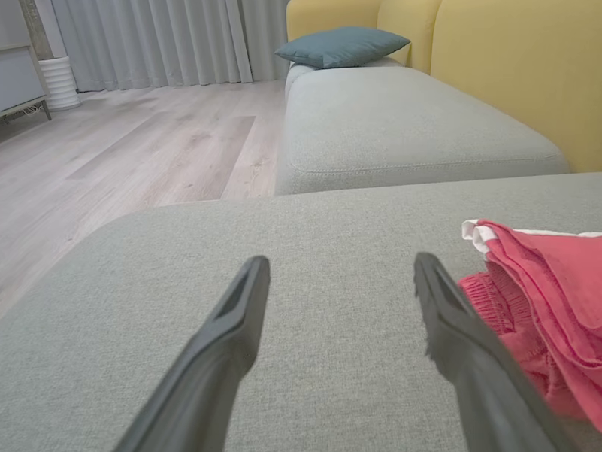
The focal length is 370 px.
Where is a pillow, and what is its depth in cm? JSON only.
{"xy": [348, 46], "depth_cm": 161.9}
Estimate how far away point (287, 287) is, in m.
0.309
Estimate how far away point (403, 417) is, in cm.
21.3
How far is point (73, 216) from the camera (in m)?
1.262
